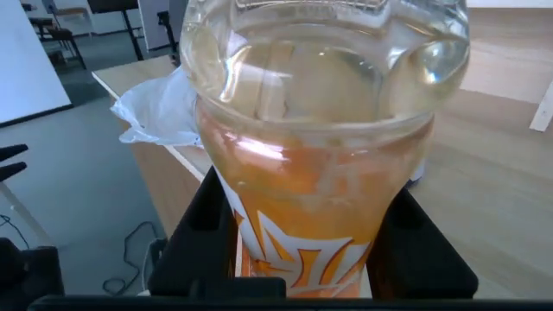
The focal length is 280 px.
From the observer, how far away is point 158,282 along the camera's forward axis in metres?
0.067

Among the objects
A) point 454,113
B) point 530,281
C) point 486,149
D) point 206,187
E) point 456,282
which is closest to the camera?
point 456,282

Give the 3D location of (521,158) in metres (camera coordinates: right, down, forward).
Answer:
(0.315, 0.001, 0.362)

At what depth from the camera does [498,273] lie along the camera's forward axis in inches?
9.37

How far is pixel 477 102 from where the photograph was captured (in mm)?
504

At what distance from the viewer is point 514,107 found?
18.71 inches

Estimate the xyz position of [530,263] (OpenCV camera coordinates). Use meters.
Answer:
(0.218, 0.090, 0.244)

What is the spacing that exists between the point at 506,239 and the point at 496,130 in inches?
8.84

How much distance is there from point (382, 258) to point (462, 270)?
20 millimetres

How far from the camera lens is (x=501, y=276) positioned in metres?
0.236

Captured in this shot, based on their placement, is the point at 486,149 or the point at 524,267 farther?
the point at 486,149

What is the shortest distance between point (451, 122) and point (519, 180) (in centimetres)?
15.0

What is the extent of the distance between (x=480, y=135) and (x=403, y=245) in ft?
1.428

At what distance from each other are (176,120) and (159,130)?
2.28 inches

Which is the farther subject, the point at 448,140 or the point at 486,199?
the point at 448,140

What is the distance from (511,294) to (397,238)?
227 millimetres

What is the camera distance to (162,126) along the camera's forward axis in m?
0.479

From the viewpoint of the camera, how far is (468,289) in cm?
6.5

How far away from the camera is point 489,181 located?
33.1cm

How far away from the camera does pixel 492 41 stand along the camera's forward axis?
19.31 inches

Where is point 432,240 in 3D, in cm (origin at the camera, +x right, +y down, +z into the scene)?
(4.3, 2.3, 7.8)

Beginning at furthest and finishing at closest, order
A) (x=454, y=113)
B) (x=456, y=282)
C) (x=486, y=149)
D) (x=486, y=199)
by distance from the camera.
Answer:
1. (x=454, y=113)
2. (x=486, y=149)
3. (x=486, y=199)
4. (x=456, y=282)

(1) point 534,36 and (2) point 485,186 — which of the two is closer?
(2) point 485,186
